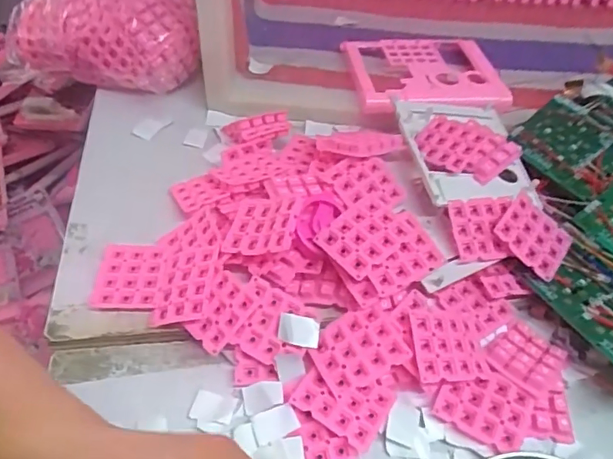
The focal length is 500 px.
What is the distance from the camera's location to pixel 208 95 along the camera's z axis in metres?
0.555

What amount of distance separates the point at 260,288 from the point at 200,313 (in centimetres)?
4.7

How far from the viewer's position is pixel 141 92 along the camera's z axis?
0.553 m

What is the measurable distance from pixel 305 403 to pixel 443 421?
3.80 inches

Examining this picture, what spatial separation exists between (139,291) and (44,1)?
347 mm

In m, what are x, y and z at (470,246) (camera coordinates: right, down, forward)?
(0.129, 0.014, 0.395)

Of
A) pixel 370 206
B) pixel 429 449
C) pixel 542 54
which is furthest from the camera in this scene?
pixel 542 54

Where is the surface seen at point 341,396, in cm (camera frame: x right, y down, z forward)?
(2.4, 11.3, 34.0)

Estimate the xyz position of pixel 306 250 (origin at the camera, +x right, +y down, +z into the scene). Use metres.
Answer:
(0.000, 0.016, 0.387)

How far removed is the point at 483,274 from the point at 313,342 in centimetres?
15.0

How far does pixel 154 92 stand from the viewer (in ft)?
1.778

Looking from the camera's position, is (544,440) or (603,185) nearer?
(544,440)

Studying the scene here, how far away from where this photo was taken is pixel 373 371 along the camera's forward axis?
0.344 metres

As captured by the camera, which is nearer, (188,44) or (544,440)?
(544,440)

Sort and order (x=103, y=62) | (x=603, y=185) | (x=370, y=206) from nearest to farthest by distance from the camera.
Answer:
(x=370, y=206) < (x=603, y=185) < (x=103, y=62)

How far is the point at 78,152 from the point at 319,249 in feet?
2.202

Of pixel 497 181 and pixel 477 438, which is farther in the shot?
pixel 497 181

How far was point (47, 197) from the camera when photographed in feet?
2.821

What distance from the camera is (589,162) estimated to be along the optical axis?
0.449 m

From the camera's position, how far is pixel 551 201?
45.4cm

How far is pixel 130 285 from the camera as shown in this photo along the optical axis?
0.383m

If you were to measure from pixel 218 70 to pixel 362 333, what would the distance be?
0.355 m

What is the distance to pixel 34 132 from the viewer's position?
0.938 meters
